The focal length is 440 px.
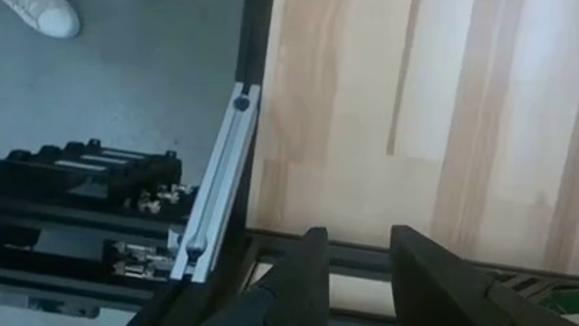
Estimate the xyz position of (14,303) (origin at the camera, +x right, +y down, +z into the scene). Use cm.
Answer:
(-22.3, 11.5, 37.3)

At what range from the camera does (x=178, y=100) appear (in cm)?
127.4

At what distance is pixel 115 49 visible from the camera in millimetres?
1274

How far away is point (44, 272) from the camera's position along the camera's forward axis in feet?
1.185

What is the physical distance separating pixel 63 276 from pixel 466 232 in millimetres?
320

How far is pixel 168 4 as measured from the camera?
1239 mm

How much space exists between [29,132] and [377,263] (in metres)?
1.309

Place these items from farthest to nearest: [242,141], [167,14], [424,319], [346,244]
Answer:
1. [167,14]
2. [346,244]
3. [242,141]
4. [424,319]

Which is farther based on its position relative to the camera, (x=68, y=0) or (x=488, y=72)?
(x=68, y=0)

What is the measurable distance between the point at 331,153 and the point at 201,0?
3.363ft

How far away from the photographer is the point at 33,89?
131.7cm

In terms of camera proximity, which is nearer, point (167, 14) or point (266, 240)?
point (266, 240)

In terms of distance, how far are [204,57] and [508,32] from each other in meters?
1.035

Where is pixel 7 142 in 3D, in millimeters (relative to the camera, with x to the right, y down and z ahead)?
(-826, -60, 1350)

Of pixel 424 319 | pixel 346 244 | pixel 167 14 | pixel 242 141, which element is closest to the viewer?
pixel 424 319

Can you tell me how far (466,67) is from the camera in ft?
1.048

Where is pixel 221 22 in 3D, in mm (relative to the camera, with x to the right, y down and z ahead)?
(-183, -386, 1230)

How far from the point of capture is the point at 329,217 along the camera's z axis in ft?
1.146

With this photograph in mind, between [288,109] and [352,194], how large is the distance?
8.2 centimetres

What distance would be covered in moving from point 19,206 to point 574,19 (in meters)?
0.440

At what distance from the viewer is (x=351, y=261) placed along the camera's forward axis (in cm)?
33.5

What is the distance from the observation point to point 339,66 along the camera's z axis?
12.99 inches

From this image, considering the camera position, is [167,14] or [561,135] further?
[167,14]
